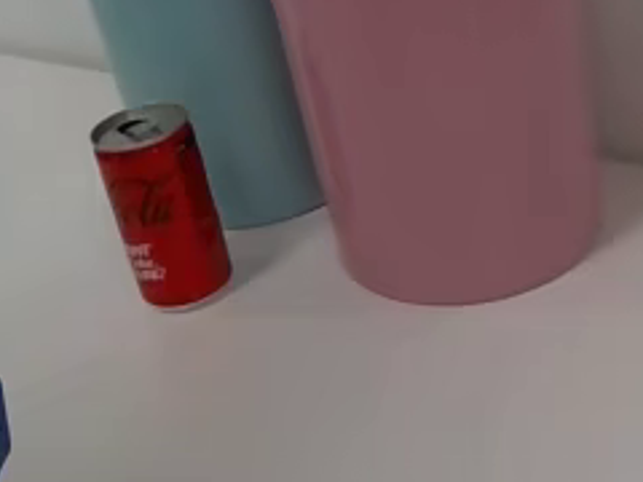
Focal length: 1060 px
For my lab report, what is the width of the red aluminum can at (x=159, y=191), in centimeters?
5
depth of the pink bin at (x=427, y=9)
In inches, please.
18
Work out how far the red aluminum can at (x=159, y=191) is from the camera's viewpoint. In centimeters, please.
54
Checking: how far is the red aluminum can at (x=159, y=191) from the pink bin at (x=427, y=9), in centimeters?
17
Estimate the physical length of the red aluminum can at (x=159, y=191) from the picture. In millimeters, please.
111
